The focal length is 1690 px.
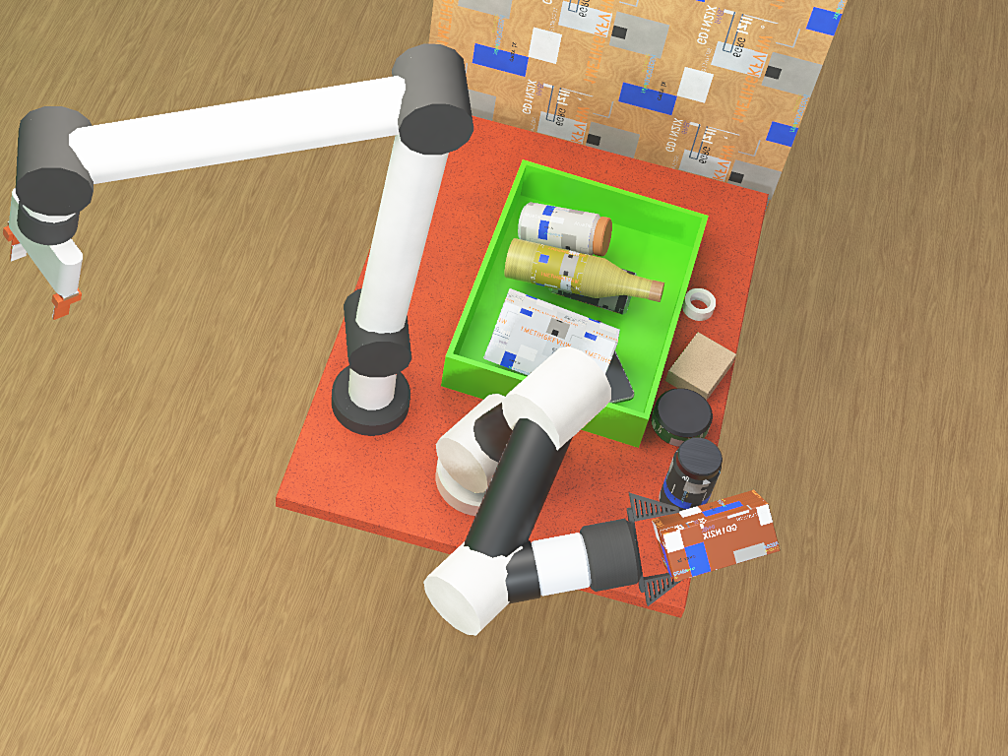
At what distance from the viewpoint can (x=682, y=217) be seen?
2615 mm

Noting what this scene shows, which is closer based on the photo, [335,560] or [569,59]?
[569,59]

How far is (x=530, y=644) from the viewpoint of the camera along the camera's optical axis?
3243mm

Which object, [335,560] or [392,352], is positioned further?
[335,560]

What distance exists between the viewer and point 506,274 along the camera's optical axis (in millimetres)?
2493

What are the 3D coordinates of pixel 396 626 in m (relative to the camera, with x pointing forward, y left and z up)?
(3.230, 0.206, -0.474)

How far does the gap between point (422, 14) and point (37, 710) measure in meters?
1.977

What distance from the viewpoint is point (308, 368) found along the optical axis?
354.1cm

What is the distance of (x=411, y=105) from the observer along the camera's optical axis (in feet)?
6.140

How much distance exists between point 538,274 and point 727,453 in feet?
3.909

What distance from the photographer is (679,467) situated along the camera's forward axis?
229.2 centimetres

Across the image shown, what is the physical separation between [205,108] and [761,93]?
1.025 metres

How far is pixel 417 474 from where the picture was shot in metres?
2.371

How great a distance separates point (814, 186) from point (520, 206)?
5.004 feet

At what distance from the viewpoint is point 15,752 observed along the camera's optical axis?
3003 millimetres

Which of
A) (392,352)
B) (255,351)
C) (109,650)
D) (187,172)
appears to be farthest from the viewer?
(187,172)

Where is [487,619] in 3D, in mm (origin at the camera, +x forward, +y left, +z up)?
(2050, 20, -293)

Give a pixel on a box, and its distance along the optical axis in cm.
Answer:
(544, 333), 239.8 cm
